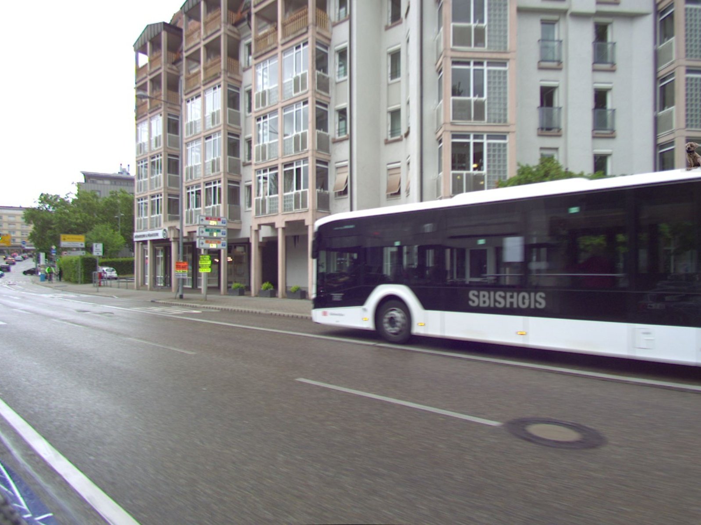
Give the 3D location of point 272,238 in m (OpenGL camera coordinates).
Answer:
(-4.33, 1.32, -24.36)

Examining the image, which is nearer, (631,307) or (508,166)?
(631,307)

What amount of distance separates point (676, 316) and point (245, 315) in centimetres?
1454

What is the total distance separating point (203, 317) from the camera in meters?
16.4

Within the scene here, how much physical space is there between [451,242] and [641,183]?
14.6 feet

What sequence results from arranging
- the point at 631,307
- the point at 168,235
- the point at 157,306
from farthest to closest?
the point at 168,235
the point at 157,306
the point at 631,307

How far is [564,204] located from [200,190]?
2390 cm

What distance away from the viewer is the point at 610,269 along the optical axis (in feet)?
25.8

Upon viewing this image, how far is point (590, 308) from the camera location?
21.9 feet

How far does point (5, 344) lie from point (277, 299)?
13.7 metres

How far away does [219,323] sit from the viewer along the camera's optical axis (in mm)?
14110

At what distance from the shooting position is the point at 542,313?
280 inches

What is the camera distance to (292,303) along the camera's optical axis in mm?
20027

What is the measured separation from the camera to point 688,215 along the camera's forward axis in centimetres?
756

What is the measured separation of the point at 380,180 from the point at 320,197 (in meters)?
3.16

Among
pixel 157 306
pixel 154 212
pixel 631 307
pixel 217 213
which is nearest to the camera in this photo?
pixel 631 307

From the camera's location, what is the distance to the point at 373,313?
9542 millimetres

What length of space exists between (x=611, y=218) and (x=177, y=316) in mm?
14832

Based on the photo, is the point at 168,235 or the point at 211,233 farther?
the point at 168,235

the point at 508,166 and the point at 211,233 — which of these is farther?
the point at 211,233

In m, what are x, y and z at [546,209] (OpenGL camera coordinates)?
(3.22, 0.85, -7.18)

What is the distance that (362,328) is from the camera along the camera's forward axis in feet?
32.0

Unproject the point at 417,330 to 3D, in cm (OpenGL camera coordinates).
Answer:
(134, -132, -872)
